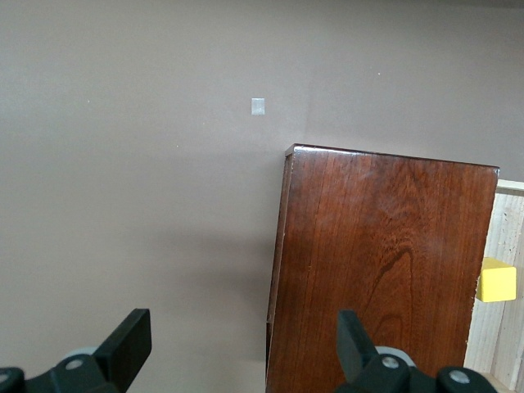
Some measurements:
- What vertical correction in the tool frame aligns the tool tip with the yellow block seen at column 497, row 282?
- down: 8.0cm
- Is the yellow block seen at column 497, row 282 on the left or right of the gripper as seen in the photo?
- right
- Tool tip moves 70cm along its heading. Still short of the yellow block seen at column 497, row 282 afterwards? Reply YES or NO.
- NO
